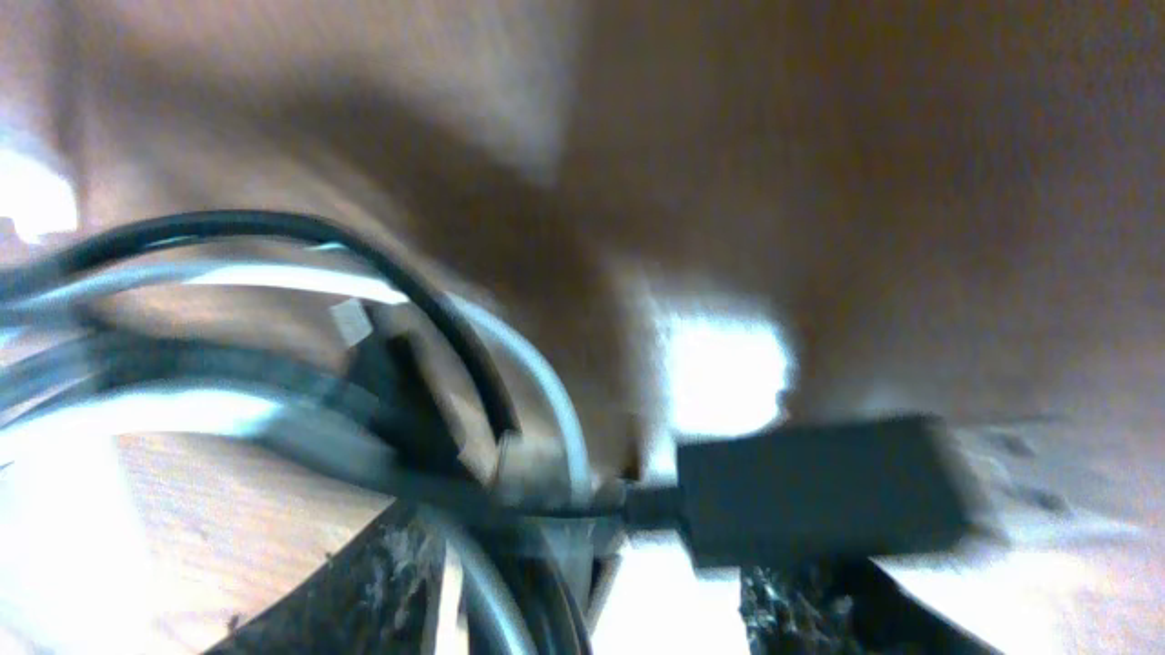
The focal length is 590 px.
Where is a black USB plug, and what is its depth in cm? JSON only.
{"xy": [790, 493], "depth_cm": 6.6}
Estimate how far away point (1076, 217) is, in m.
0.06
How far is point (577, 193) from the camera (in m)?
0.08
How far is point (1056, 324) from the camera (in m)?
0.07
